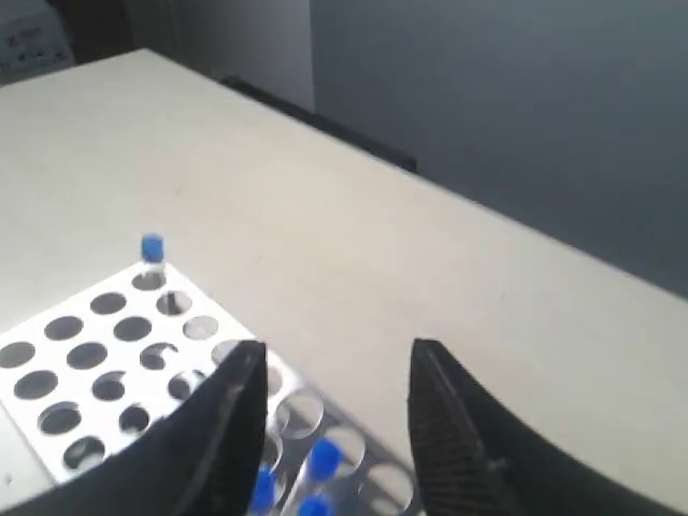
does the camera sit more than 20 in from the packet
No packet visible
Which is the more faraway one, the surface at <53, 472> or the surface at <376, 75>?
The surface at <376, 75>
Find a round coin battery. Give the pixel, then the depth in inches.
Not found
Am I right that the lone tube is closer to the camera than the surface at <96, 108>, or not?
Yep
